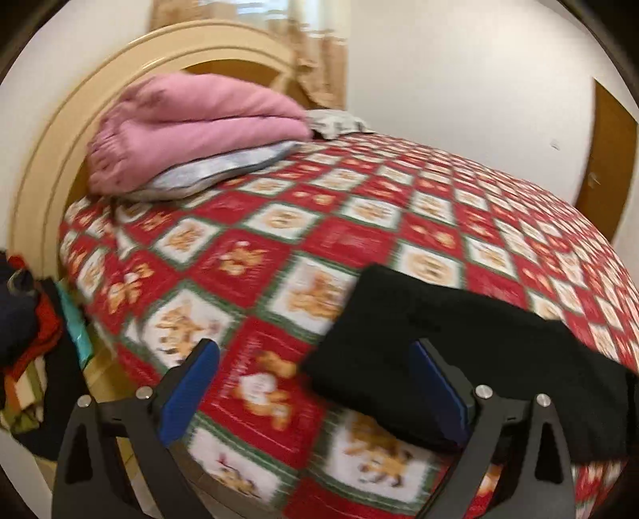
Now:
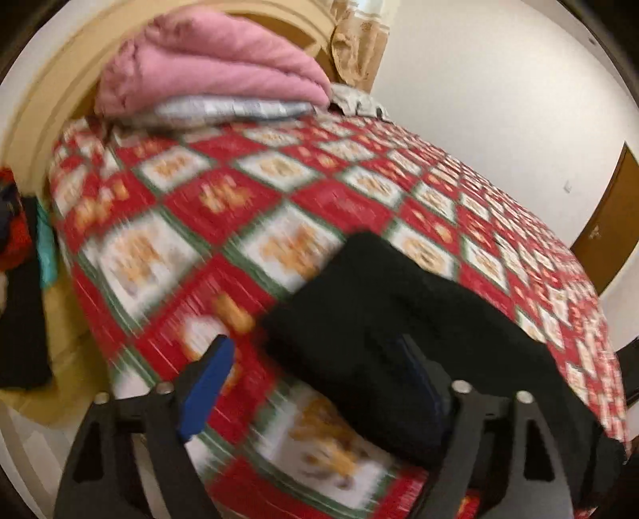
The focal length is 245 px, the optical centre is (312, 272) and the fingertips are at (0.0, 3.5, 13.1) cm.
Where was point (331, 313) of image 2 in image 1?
[358, 348]
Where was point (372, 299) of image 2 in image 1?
[391, 327]
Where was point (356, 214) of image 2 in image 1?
[362, 246]
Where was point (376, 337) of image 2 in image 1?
[399, 359]
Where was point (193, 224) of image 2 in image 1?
[220, 292]
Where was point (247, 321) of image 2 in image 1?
[291, 368]
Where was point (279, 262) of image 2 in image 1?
[305, 310]
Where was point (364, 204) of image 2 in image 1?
[367, 234]
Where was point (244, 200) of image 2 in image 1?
[259, 259]
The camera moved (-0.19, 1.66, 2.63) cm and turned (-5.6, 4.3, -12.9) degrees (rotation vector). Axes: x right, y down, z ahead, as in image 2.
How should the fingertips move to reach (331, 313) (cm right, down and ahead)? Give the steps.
In image 1: (358, 348)
Lens distortion: too large to triangulate
Depth by eye ≈ 14.1 cm
Right of the camera = (x − centre x) × depth / focal length = (331 − 312) × 14.1 / 245 = 1.1 cm
Down from the camera = (y − centre y) × depth / focal length = (313 − 272) × 14.1 / 245 = 2.4 cm
From the fingertips = (right, down, depth) − fingertips = (1.1, 2.4, 14.1) − (0.0, 3.5, 13.1) = (1.1, -1.1, 1.0) cm
Would the fingertips close on that exact spot? maybe
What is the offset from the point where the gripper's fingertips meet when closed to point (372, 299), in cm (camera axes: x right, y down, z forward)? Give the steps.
In image 1: (391, 327)
Lens distortion: too large to triangulate
Depth by eye ≈ 15.8 cm
Right of the camera = (x − centre x) × depth / focal length = (372 − 312) × 15.8 / 245 = 3.9 cm
Down from the camera = (y − centre y) × depth / focal length = (299 − 272) × 15.8 / 245 = 1.7 cm
From the fingertips = (right, down, depth) − fingertips = (3.9, 1.7, 15.8) − (0.0, 3.5, 13.1) = (3.9, -1.8, 2.7) cm
Would the fingertips close on that exact spot? no
